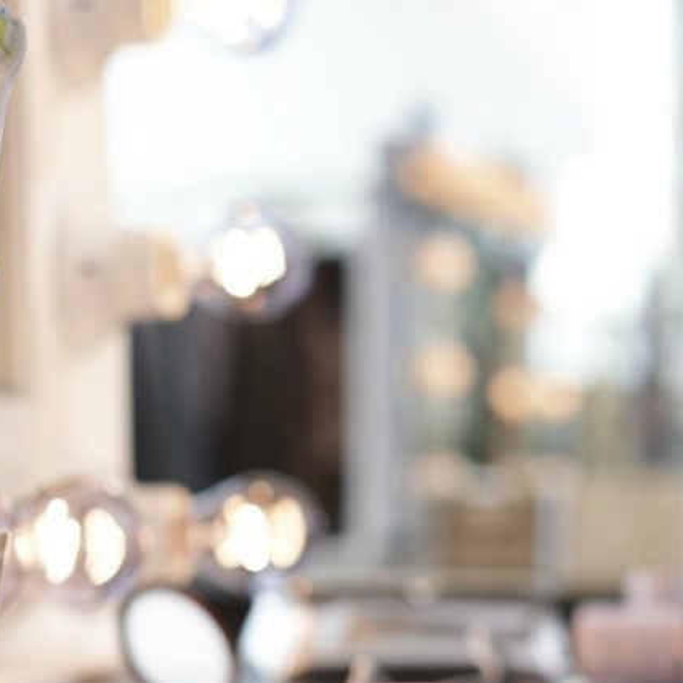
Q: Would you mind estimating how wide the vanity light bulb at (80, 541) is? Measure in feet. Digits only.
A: 0.2
